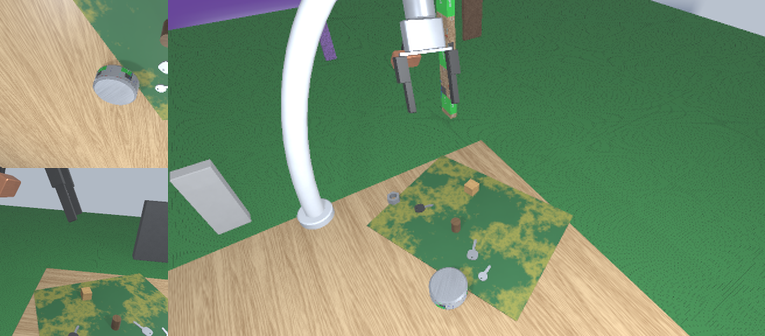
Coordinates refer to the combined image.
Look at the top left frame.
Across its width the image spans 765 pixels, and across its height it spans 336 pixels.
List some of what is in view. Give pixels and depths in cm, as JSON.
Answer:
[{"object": "can", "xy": [116, 84], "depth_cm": 49.6}]

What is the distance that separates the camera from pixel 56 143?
2.895 ft

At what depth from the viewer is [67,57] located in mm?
541

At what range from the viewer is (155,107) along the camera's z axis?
0.57 metres

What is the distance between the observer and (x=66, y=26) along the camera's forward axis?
482mm

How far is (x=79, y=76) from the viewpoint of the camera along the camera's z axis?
0.58 meters

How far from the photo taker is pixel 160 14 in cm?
39.5

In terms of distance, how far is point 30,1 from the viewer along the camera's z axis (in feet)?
1.54

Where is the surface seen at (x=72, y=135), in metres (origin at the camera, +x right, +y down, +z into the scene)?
(-0.032, 0.152, 0.806)

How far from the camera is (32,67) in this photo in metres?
0.60
